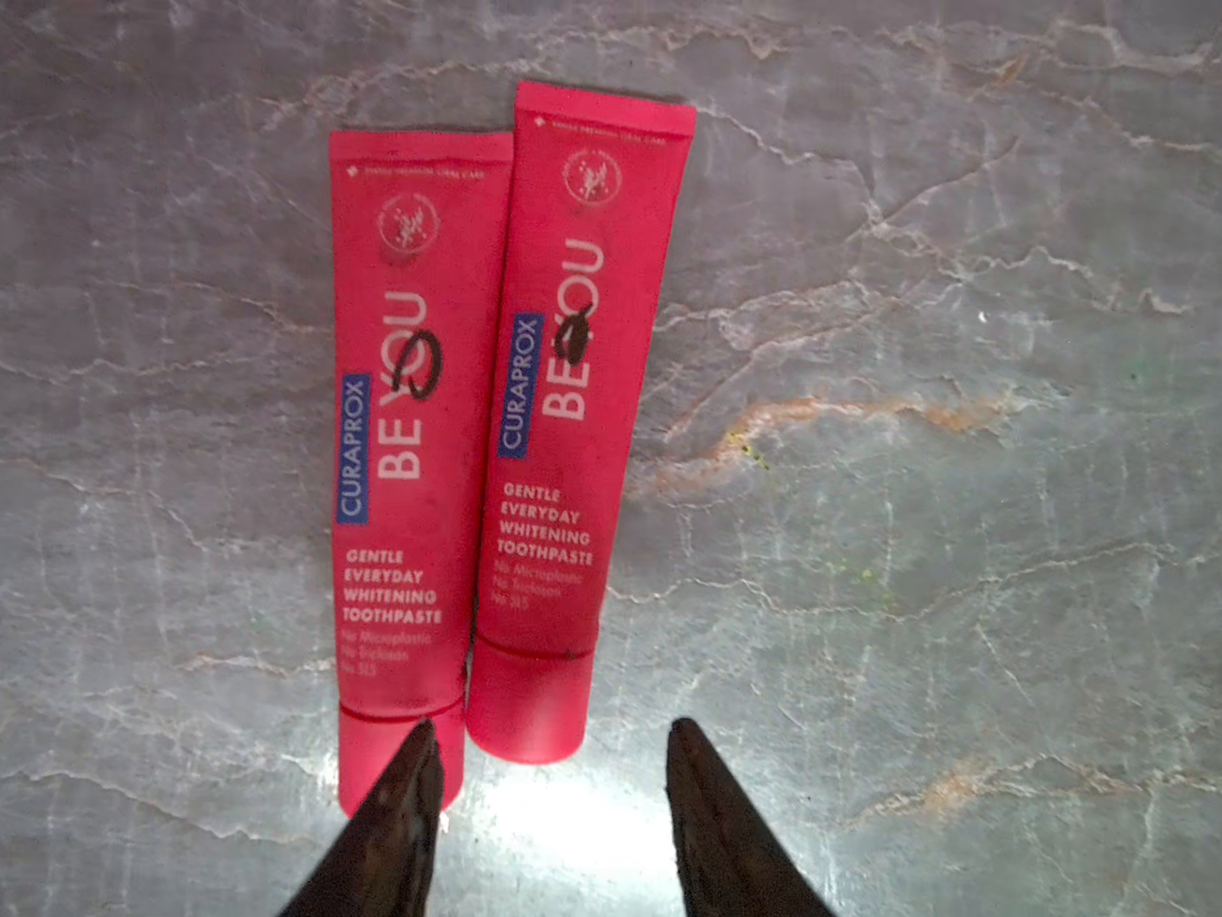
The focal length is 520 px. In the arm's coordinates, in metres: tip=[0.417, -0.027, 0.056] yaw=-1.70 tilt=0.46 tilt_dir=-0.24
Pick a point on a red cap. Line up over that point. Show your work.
Red cap: at (531, 692)
Spot straight below the gripper: (550, 700)
Offset right in the picture ≈ -0.004 m
Offset up in the picture ≈ 0.001 m
Picture right, in the arm's axes = (cos(yaw), sin(yaw)) = (cos(-1.70), sin(-1.70)) = (-0.129, -0.992)
Picture up, in the arm's axes = (-sin(yaw), cos(yaw)) = (0.992, -0.129)
Move = offset right * picture right + offset up * picture up = -0.004 * (-0.129, -0.992) + 0.001 * (0.992, -0.129) = (0.002, 0.004) m
Goal = tip + move = (0.417, -0.027) + (0.002, 0.004) = (0.419, -0.023) m
Distance to move = sqrt(0.002^2 + 0.004^2) = 0.004 m
Lined up to begin with (within 0.02 m)? 0.004 < 0.02, so yes
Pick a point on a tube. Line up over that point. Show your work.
Tube: at (596, 147)
Spot straight below the gripper: (550, 700)
Offset right in the picture ≈ 0.013 m
Offset up in the picture ≈ 0.122 m
Picture right, in the arm's axes = (cos(yaw), sin(yaw)) = (cos(-1.70), sin(-1.70)) = (-0.129, -0.992)
Picture up, in the arm's axes = (-sin(yaw), cos(yaw)) = (0.992, -0.129)
Move = offset right * picture right + offset up * picture up = 0.013 * (-0.129, -0.992) + 0.122 * (0.992, -0.129) = (0.119, -0.029) m
Goal = tip + move = (0.417, -0.027) + (0.119, -0.029) = (0.536, -0.056) m
Distance to move = sqrt(0.119^2 + (-0.029)^2) = 0.122 m
Lined up to begin with (within 0.02 m)? 0.122 >= 0.02, so no
